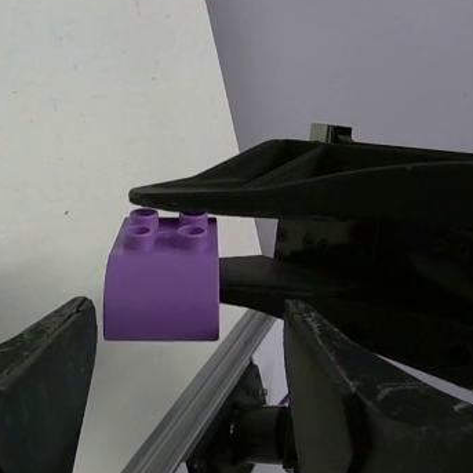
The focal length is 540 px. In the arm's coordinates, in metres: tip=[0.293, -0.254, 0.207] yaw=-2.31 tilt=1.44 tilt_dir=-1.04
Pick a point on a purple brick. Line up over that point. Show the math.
Purple brick: at (160, 277)
Spot straight below the gripper: (188, 310)
Error right in the image ≈ -0.006 m
Error up in the image ≈ 0.008 m
Image right, in the arm's axes = (cos(yaw), sin(yaw)) = (cos(-2.31), sin(-2.31)) = (-0.674, -0.739)
Image up, in the arm's axes = (-sin(yaw), cos(yaw)) = (0.739, -0.674)
Move = error right × image right + error up × image up = -0.006 × (-0.674, -0.739) + 0.008 × (0.739, -0.674) = (0.010, -0.001) m
Target = tip + move = (0.293, -0.254) + (0.010, -0.001) = (0.303, -0.255) m
Length of the move = √(0.010² + (-0.001)²) = 0.010 m
Lined up already (within 0.02 m)? 0.010 < 0.02, so yes
